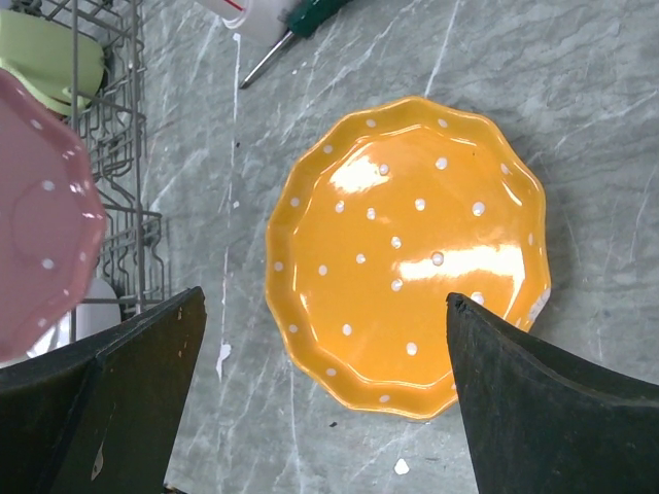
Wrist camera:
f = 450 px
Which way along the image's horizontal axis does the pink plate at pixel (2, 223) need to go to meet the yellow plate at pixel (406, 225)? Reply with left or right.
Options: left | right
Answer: right
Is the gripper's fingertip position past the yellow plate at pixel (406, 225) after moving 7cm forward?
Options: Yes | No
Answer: No
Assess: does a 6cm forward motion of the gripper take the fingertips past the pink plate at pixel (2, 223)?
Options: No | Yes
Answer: No
